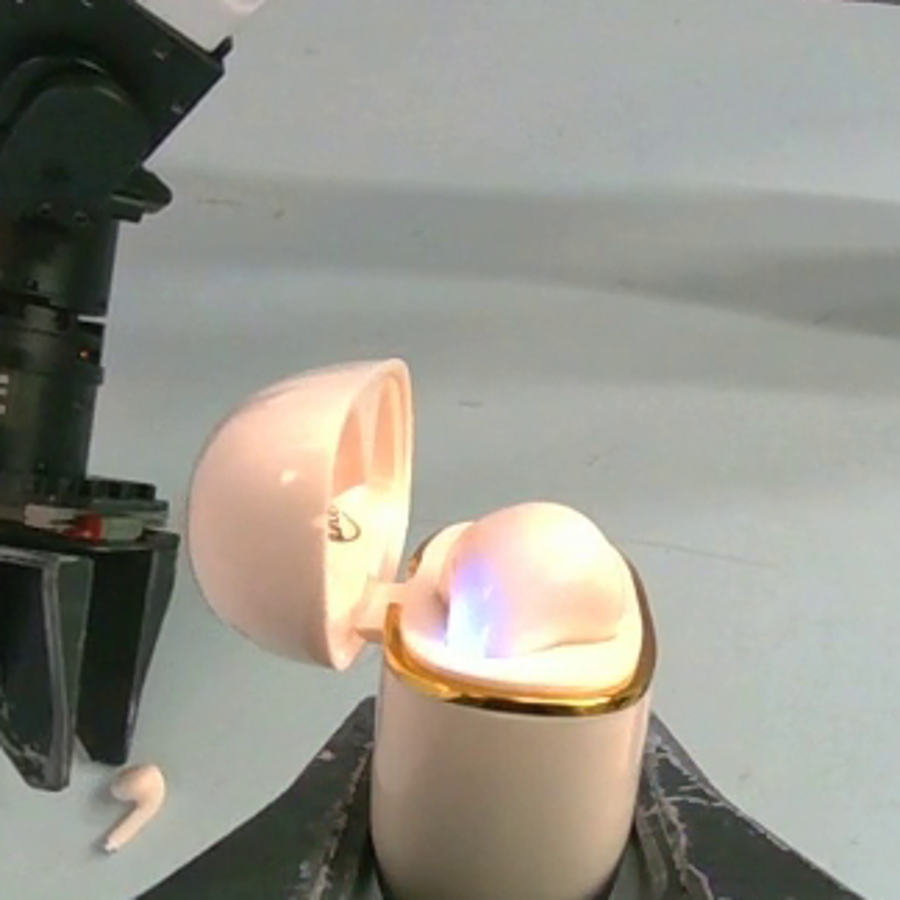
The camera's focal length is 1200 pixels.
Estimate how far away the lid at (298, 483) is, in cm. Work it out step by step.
Physical span ≈ 2.3 cm
Edges: (291, 657), (304, 374)
Span in pixels = √((304 - 291)² + (657 - 374)²) = 283 px
Depth = focal length · physical span / span in pixels = 1200 · 2.3 / 283 = 9.8 cm
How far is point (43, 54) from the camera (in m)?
0.329
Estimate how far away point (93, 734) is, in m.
0.426
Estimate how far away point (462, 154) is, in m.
0.636
